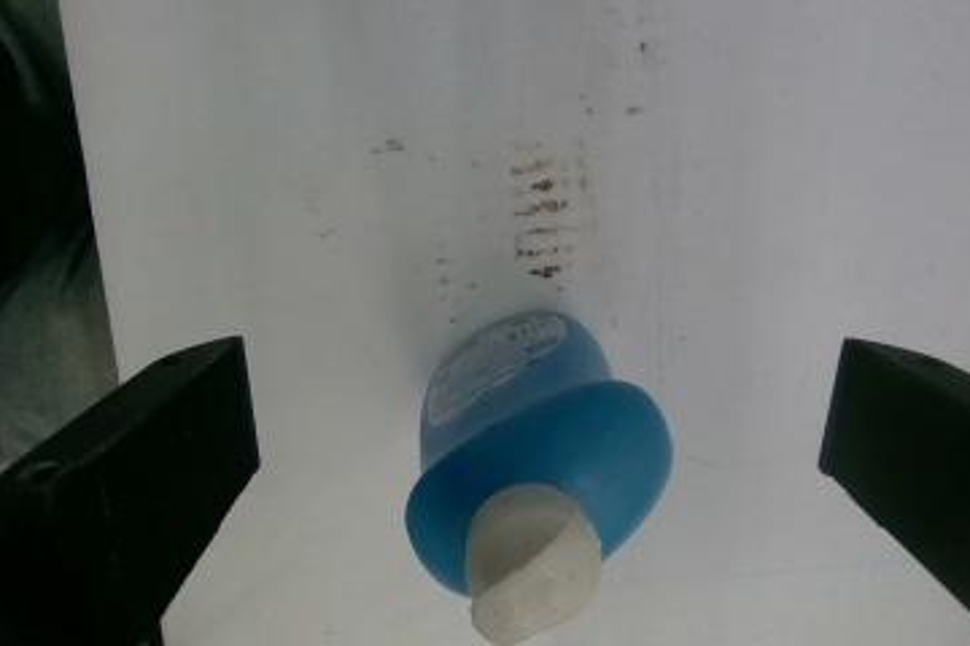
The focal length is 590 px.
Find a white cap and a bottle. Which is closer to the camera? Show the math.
White cap: pixel (532, 539), depth ~ 13.7 cm
Bottle: pixel (542, 437), depth ~ 16.5 cm
Compare the depths: 13.7 < 16.5
Closer to the camera: white cap
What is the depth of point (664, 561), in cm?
34.5
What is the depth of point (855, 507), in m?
0.341
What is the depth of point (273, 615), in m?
0.345
